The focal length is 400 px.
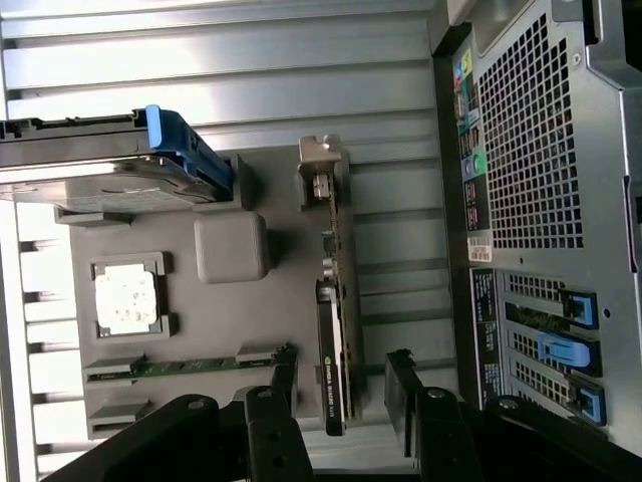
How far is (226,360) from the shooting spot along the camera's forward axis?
29.1 centimetres

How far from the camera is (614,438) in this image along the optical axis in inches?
6.32

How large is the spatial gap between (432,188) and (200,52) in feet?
0.697

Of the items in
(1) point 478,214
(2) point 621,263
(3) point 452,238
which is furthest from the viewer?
(3) point 452,238

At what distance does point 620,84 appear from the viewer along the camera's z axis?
146mm

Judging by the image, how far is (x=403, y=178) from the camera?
1.015ft

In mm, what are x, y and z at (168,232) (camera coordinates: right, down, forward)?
(-116, -10, 301)

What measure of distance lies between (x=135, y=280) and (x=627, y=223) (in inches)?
11.30

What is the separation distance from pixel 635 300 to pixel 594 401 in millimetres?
50

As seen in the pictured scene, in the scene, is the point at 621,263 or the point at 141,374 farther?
the point at 141,374

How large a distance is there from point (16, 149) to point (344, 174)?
8.13 inches

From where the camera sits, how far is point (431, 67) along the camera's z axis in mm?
299

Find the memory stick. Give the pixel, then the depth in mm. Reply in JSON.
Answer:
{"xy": [192, 365], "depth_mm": 290}

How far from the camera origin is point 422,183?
30.9 centimetres

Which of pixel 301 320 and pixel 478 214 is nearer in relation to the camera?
pixel 478 214

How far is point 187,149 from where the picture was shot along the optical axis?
6.49 inches

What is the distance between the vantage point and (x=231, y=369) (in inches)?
10.79

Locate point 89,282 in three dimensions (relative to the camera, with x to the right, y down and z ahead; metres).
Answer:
(-0.174, 0.028, 0.296)
